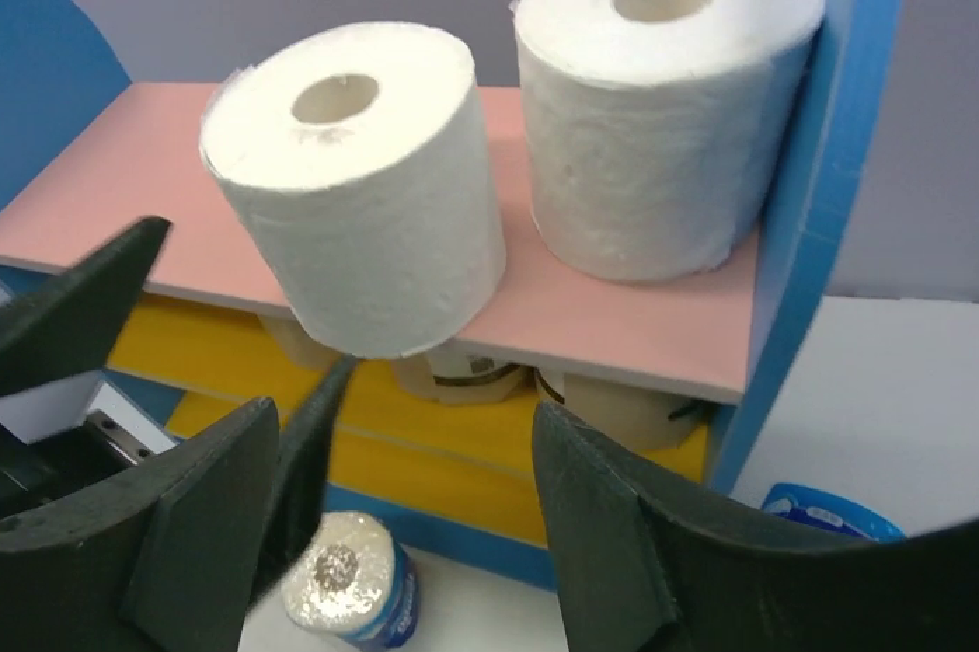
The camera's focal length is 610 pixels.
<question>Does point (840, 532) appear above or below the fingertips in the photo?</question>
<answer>Below</answer>
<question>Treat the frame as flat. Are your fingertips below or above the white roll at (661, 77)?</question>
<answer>Below</answer>
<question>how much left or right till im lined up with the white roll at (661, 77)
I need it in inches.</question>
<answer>Right: 3.4 inches</answer>
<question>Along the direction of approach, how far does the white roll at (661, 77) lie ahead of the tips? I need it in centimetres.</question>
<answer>11.4 centimetres</answer>
